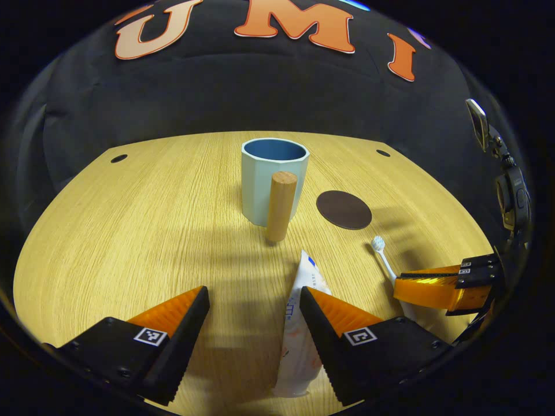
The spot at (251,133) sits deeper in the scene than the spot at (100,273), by 0.373m.
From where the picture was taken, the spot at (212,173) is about 0.318m away.
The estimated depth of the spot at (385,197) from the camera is 0.317m.
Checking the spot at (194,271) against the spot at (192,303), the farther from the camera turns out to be the spot at (194,271).
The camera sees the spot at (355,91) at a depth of 0.458m.
